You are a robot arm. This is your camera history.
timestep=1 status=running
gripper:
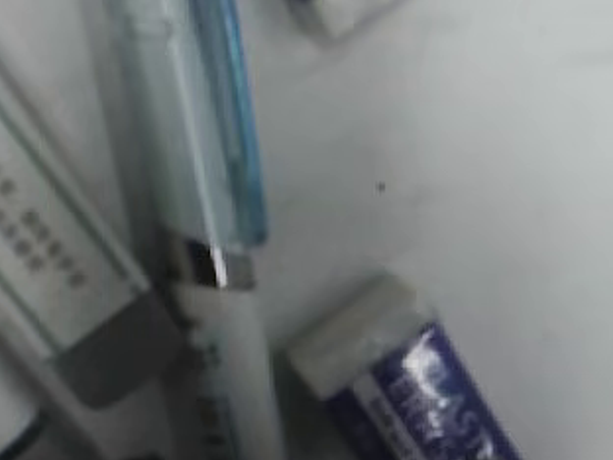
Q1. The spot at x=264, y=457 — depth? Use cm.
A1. around 13.0 cm

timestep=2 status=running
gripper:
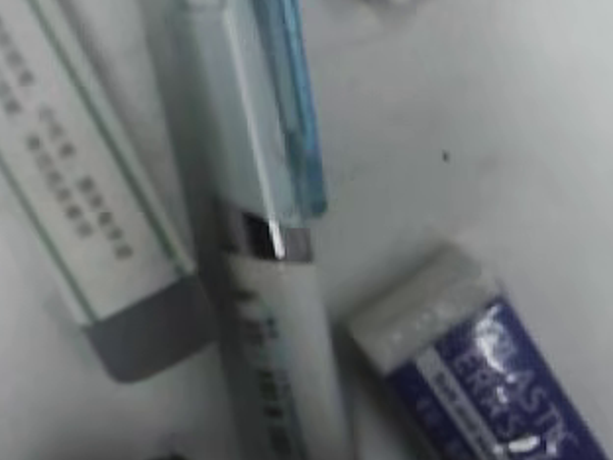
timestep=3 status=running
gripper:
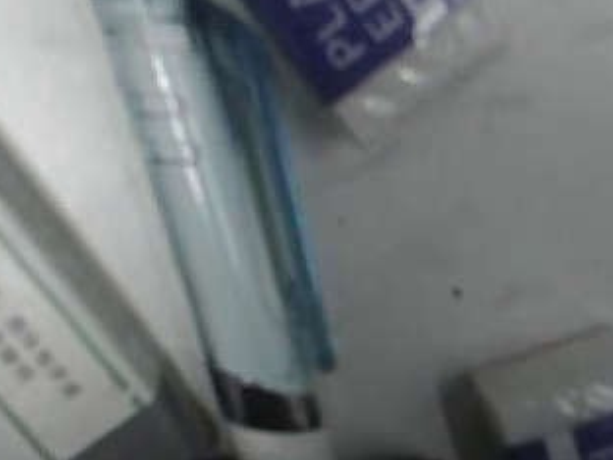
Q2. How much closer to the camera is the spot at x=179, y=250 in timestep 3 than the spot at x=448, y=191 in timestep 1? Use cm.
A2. 3.0 cm

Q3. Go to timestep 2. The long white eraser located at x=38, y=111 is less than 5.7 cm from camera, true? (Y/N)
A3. N

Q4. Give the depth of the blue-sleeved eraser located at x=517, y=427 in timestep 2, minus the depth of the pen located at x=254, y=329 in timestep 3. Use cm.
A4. 2.3 cm

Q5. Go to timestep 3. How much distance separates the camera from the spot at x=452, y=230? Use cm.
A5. around 11.3 cm

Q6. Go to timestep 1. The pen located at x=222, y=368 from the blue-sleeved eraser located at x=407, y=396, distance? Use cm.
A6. around 2.6 cm

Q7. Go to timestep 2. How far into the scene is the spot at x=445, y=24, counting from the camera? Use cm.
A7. around 12.5 cm

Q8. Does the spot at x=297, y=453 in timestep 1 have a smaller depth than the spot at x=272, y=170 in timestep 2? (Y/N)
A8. N

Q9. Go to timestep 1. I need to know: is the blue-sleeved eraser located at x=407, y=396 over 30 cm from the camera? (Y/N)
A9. N

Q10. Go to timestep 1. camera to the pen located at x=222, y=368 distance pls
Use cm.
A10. around 12.6 cm

